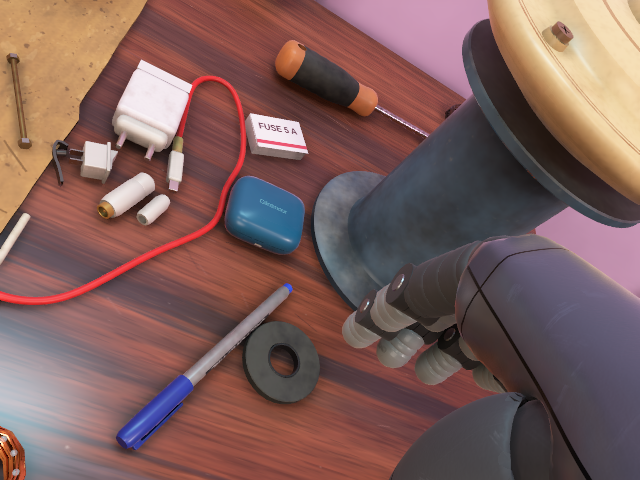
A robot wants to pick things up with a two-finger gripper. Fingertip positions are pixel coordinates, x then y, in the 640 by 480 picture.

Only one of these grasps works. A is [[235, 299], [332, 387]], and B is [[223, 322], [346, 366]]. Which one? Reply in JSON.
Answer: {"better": "A", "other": "slips"}

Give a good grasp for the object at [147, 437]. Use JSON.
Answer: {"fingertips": [[235, 310], [315, 403]]}

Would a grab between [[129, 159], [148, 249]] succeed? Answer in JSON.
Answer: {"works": false, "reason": "blocked"}

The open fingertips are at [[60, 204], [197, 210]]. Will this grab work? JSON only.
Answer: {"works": true}

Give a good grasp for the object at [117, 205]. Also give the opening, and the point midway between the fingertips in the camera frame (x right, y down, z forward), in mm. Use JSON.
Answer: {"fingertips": [[72, 201], [188, 213]], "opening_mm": 70, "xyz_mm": [-116, -20, 342]}

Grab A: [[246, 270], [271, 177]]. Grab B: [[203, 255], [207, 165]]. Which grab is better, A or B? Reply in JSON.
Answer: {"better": "A", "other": "misses"}

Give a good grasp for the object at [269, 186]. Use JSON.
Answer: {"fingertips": [[210, 199], [307, 240]]}

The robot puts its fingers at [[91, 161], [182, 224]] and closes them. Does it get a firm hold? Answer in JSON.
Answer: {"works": false, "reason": "finger_hits_object"}

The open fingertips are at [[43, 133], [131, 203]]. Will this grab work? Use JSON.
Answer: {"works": false, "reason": "slips"}

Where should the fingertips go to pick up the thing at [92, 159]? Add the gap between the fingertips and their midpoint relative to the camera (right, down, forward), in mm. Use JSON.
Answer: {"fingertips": [[97, 104], [182, 154]], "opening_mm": 62, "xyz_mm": [-120, -74, 368]}

